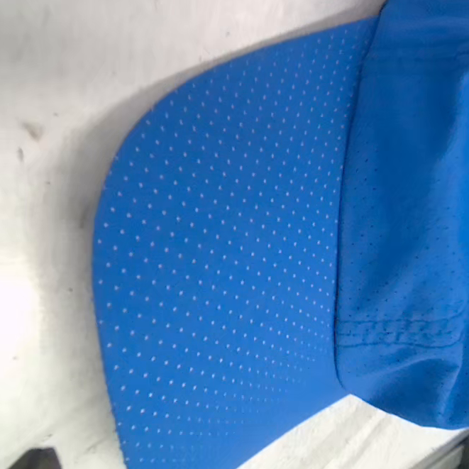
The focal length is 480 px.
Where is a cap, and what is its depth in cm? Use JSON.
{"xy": [401, 210], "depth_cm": 17.1}
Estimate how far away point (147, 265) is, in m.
0.145
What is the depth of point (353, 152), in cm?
18.0
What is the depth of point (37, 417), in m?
0.152
